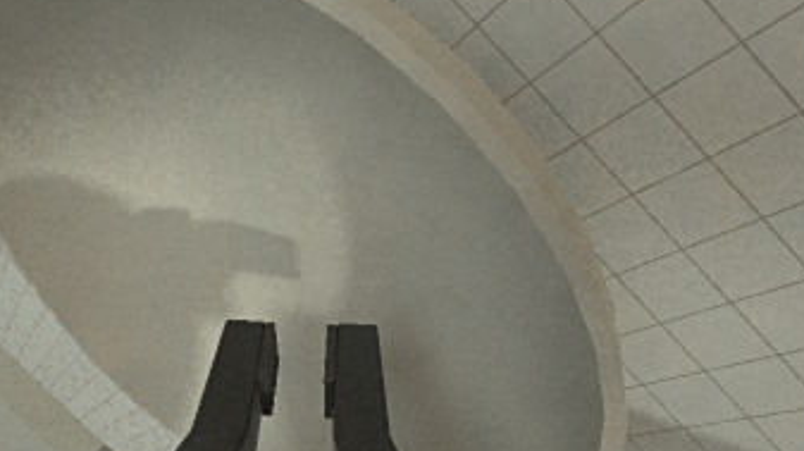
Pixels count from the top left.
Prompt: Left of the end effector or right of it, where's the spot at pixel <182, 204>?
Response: left

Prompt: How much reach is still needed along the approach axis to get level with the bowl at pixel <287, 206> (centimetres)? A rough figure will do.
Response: 3 centimetres

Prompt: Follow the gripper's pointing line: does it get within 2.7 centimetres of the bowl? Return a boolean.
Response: true

